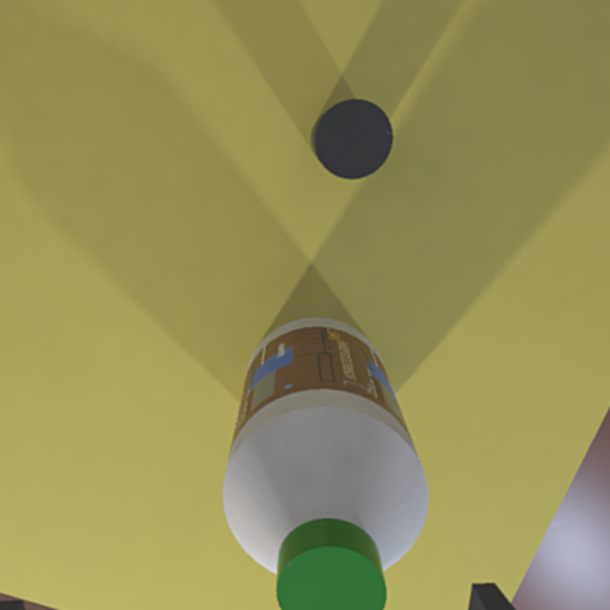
Tell me the sideways distance I'd have to cover to line up with the bottle at (324, 475).
(a) right 1 inch
(b) left 1 inch
a
how far forward along the gripper's axis is the cylinder at (352, 139) relative to the finger tips
(a) 8 inches
(b) 4 inches
(c) 6 inches
c
How would you describe where the spot at pixel (277, 99) is, relative to the fingers, on all three gripper axes?
(a) right 1 inch, down 3 inches, forward 8 inches
(b) right 1 inch, up 3 inches, forward 8 inches
b
You're trying to reach the spot at pixel (146, 190). Move left or right?
(a) right
(b) left
b
The gripper must shift which way to line up with the cylinder at (352, 139), left or right?
(a) right
(b) left
a
How far does the hand have to reach forward to get level with the bottle at (324, 475)?
(a) 6 inches
(b) 11 inches
(c) 3 inches
(d) 1 inch
c
